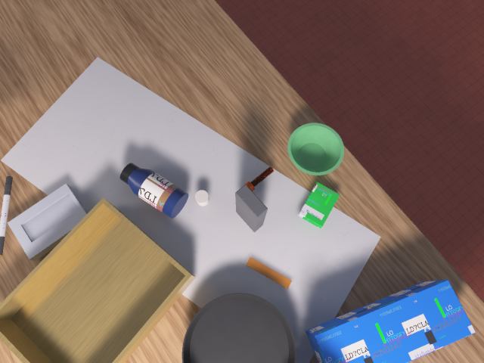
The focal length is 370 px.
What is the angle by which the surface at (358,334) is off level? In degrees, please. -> 0
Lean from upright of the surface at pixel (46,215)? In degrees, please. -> 89
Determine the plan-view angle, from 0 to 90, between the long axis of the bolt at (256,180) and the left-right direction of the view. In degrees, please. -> 40
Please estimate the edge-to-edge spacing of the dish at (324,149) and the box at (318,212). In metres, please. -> 0.012
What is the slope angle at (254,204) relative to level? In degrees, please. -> 0
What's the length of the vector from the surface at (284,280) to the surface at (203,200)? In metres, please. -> 0.163
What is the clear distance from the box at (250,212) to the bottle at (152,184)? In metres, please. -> 0.073
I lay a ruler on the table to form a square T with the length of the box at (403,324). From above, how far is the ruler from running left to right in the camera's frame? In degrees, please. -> 69
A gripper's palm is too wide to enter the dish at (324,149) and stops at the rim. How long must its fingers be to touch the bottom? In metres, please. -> 0.030
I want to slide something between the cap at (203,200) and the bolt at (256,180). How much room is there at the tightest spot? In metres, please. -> 0.057
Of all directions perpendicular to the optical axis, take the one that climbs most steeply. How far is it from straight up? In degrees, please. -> 73
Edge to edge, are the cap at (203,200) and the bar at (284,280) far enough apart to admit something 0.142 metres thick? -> No.
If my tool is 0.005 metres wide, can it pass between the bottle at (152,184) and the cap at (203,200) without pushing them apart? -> Yes.
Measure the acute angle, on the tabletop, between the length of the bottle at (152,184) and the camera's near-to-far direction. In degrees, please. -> 58
